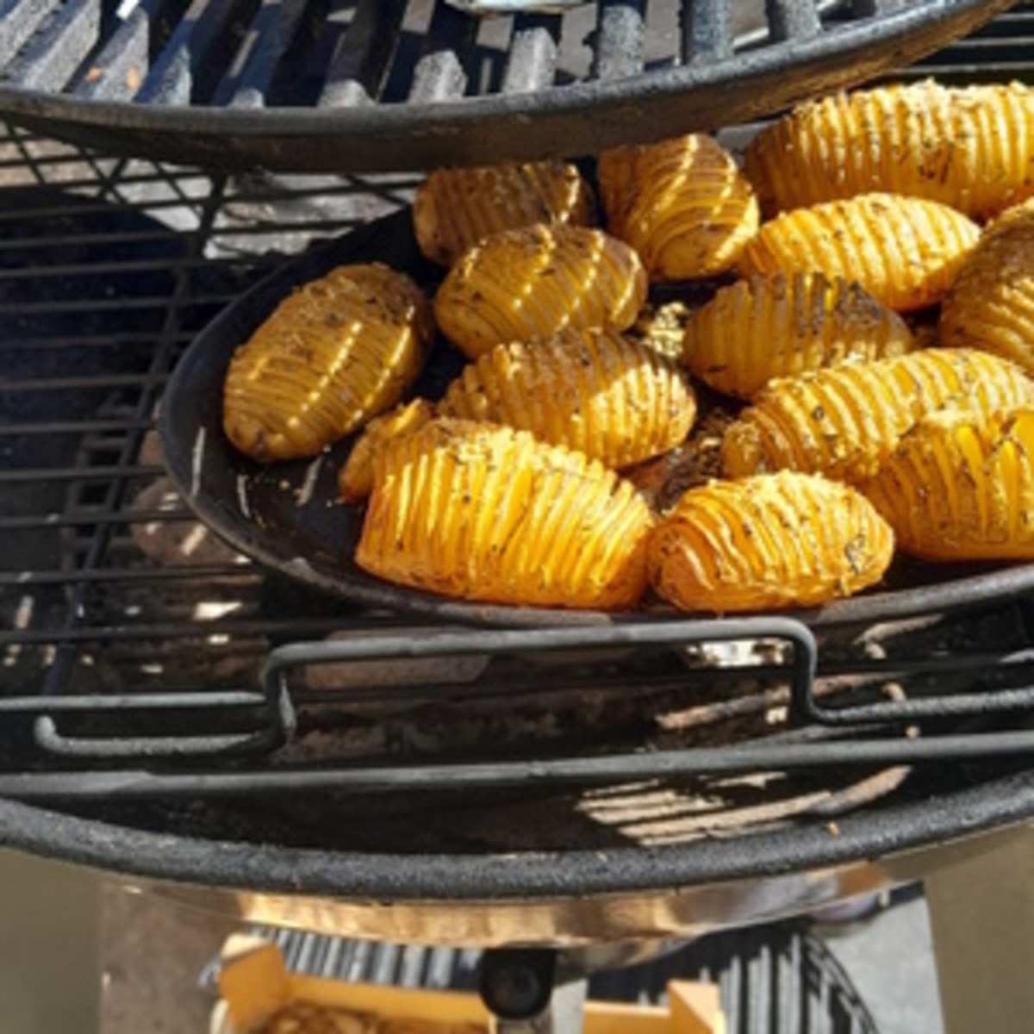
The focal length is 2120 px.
### The spot at (854, 519) or the spot at (464, 734): which one is nearer the camera?
the spot at (854, 519)

### what's the real distance the spot at (980, 386) to the golden brown potato at (502, 520)
around 17.2 cm

### How far from the camera would you say the golden brown potato at (502, 520) is?
around 67.5 cm

